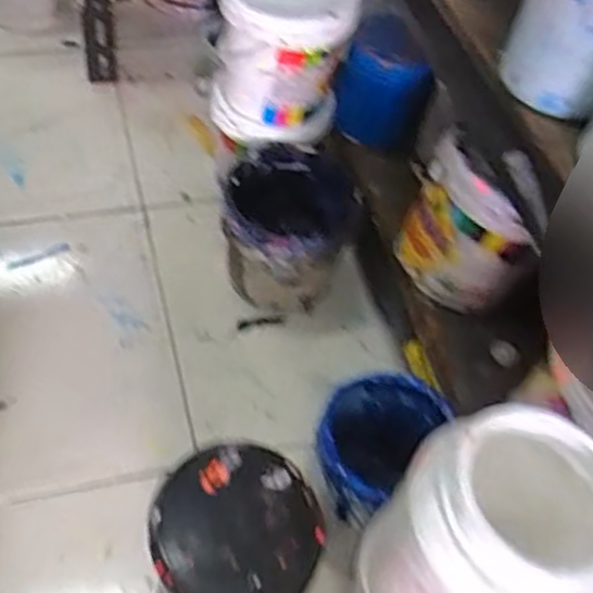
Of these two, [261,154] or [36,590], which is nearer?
[36,590]

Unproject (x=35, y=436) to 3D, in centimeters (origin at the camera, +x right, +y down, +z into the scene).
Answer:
(-22.3, 11.9, 63.2)

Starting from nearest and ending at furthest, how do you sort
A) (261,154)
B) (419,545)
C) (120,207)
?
(419,545) < (261,154) < (120,207)

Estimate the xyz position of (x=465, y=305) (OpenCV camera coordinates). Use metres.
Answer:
(0.142, 0.006, 0.650)

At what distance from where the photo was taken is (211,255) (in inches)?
30.51

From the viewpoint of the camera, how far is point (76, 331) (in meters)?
0.693

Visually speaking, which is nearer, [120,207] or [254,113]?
[254,113]

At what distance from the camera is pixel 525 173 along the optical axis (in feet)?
1.567

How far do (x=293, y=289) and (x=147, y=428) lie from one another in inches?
7.17

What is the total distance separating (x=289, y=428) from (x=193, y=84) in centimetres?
46.9

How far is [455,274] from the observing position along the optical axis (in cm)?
61.9

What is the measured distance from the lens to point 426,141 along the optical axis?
73.0 cm

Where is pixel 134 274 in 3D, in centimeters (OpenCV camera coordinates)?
(-16.2, -2.2, 73.1)

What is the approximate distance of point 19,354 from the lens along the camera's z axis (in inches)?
26.41

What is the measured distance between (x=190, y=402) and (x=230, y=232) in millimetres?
157

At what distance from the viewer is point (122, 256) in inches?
29.10

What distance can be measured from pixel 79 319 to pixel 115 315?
0.112ft

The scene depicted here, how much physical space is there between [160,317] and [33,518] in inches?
8.37

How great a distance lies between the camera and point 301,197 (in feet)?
2.402

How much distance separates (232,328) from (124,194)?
0.208 meters

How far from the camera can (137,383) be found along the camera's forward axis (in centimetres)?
67.9

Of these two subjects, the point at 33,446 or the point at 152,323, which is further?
the point at 152,323

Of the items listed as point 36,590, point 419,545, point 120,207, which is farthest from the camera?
point 120,207
